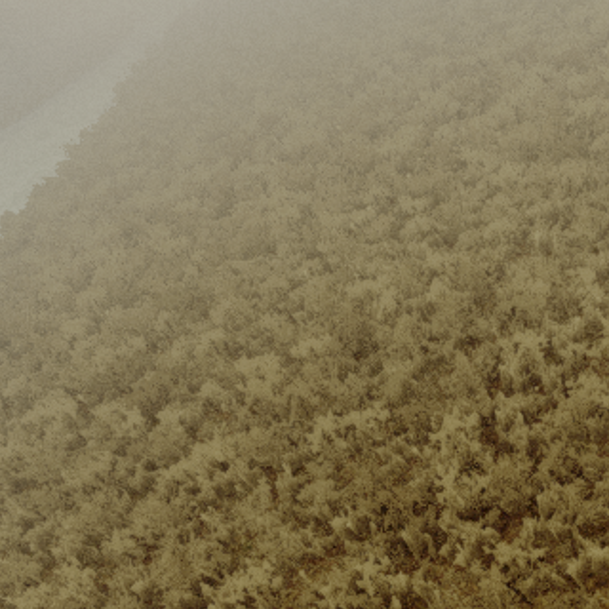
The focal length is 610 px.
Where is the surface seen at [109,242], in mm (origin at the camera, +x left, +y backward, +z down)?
(4377, -15881, -1237)

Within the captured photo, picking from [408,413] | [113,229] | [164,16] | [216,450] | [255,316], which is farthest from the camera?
[164,16]

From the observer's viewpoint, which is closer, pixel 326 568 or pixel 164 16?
pixel 326 568

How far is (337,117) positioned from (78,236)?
23.9 ft

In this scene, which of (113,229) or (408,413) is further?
(113,229)

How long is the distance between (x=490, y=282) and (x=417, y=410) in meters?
2.62

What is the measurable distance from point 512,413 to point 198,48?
3167 cm

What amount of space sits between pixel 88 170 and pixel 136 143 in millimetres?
1780

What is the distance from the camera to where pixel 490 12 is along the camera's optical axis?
738 inches

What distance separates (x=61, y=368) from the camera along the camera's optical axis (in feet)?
38.8

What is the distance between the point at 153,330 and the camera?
465 inches

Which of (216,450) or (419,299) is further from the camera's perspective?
(419,299)

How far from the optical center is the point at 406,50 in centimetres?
1970

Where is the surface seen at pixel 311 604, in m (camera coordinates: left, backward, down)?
(-0.05, -5.62, 2.94)

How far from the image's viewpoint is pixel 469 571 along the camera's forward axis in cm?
498

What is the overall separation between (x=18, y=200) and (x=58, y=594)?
2212 cm

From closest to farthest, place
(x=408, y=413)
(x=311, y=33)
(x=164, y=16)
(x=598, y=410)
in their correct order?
(x=598, y=410) < (x=408, y=413) < (x=311, y=33) < (x=164, y=16)

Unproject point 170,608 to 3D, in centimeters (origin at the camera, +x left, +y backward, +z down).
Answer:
(136, -604, 309)

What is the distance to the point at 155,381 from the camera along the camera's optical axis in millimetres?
9469

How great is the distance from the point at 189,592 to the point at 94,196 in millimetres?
14987

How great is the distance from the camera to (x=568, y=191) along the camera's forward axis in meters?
9.32
